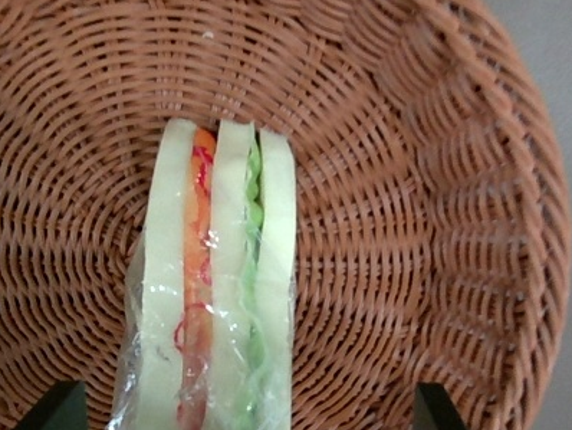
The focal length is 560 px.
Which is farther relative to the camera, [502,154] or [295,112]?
[295,112]

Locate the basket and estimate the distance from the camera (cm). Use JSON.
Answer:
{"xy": [436, 147], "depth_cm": 21.8}

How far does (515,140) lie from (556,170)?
1.8 centimetres

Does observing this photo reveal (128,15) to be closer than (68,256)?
Yes

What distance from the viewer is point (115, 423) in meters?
0.17

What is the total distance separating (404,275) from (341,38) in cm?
10.1

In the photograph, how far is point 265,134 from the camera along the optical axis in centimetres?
21.1

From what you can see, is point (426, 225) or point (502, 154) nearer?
point (502, 154)

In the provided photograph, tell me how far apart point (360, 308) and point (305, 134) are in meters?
0.08

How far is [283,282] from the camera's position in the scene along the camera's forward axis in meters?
0.18

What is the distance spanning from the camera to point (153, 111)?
22.9cm

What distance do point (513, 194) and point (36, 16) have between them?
0.640ft

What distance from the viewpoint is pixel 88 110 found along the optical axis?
230 millimetres

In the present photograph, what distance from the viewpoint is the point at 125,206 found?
24.1cm

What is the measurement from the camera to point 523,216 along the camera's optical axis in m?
0.19

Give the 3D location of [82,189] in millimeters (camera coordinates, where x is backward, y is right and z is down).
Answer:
(-240, -87, -11)

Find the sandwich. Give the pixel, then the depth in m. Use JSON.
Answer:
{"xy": [209, 348], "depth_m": 0.168}

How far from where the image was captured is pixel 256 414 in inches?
6.59

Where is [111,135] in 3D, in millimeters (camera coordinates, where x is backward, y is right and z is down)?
(-234, -73, -33)
